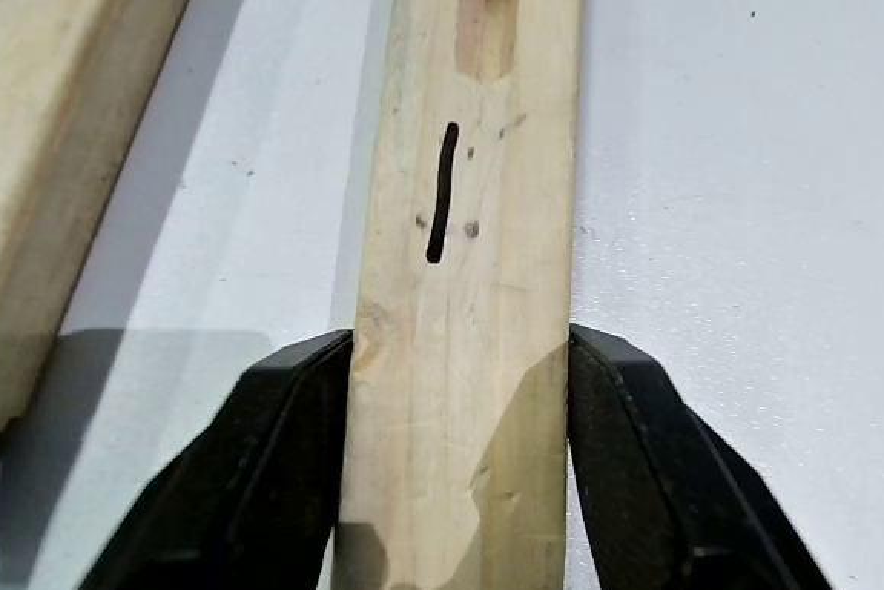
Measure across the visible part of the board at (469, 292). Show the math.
Actual size ≈ 4.0 cm
Edge pixels: (360, 287), (567, 297)
Size in the image = √((567 − 360)² + (297 − 287)²) = 207 px
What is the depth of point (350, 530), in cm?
7.8
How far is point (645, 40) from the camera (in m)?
0.13
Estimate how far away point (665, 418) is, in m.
0.06
